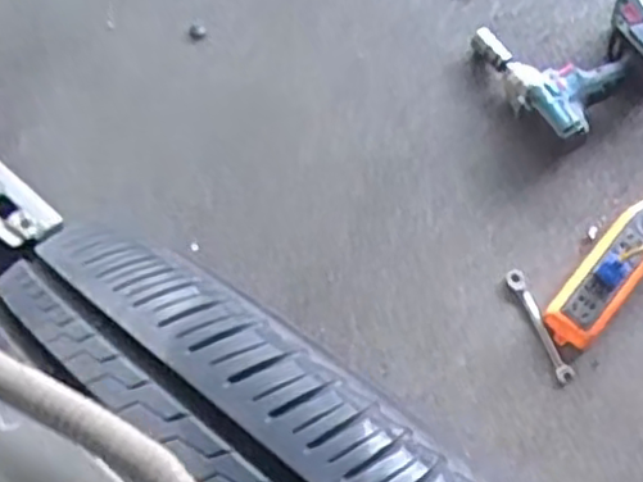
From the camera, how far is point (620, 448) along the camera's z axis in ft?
3.274

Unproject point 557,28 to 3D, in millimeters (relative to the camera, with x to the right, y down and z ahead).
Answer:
(332, -299, 1191)

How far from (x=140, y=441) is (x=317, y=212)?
955mm

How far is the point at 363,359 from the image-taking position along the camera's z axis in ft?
3.551

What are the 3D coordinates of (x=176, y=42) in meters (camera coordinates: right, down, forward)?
(-0.198, -0.276, 1.266)

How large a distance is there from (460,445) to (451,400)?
0.056m

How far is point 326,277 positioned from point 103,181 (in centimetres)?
36.4

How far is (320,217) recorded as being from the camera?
3.747 feet

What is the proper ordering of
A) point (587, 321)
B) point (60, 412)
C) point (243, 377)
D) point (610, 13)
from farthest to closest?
point (610, 13) → point (587, 321) → point (243, 377) → point (60, 412)

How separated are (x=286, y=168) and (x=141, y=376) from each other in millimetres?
779

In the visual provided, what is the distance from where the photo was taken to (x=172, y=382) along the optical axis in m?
0.408

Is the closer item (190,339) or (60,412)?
(60,412)

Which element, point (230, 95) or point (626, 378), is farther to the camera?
point (230, 95)

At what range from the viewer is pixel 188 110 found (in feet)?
4.085

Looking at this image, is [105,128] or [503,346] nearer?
[503,346]

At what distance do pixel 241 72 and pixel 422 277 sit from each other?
0.395 m

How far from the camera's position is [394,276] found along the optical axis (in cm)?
109.7

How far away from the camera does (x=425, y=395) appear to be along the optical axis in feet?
3.471

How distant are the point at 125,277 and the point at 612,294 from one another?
2.324 feet

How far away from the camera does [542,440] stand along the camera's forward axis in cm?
101.8

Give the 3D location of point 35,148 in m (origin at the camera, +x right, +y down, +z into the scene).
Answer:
(-0.388, -0.126, 1.263)

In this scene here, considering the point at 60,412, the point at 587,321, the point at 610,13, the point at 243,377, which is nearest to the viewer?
the point at 60,412

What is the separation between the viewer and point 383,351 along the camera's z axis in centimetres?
107.9
